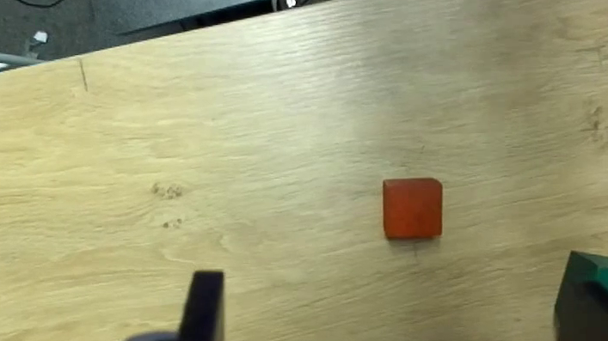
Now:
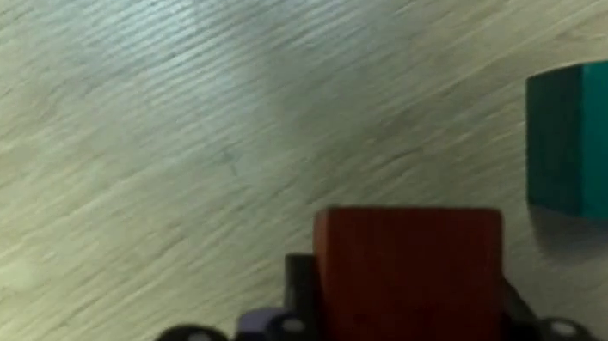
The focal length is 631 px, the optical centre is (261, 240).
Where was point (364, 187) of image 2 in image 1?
[477, 279]
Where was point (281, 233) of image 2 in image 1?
[430, 290]
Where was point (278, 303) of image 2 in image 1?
[417, 323]
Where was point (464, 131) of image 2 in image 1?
[533, 266]
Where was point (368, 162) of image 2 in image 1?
[482, 268]
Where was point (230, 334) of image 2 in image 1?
[388, 331]
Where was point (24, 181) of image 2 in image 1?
[310, 231]
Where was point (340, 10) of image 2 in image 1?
[492, 194]
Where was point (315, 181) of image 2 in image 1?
[454, 270]
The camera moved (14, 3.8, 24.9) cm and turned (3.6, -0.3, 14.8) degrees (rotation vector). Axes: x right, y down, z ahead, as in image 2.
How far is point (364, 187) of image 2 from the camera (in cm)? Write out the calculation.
In image 1: (477, 279)
Lens distortion: small
With the camera's turn undone = (477, 279) rotated by (-3.6, 0.3, -14.8) degrees = (489, 261)
Parallax in x = 489 - 364 = 125 px
Pixels from centre = 489 - 261 = 228 px
Depth = (focal length * move right - pixels from centre * move ahead) / parallax = (631 * 14 - 228 * 24.9) / 125 = (8834 - 5677.2) / 125 = 3156.8 / 125 = 25.3 cm
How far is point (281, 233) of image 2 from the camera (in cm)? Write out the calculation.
In image 1: (430, 290)
Lens distortion: small
With the camera's turn undone = (430, 290) rotated by (-3.6, 0.3, -14.8) degrees = (447, 284)
Parallax in x = 447 - 281 = 166 px
Pixels from centre = 447 - 261 = 186 px
Depth = (focal length * move right - pixels from centre * move ahead) / parallax = (631 * 14 - 186 * 24.9) / 166 = (8834 - 4631.4) / 166 = 4202.6 / 166 = 25.3 cm
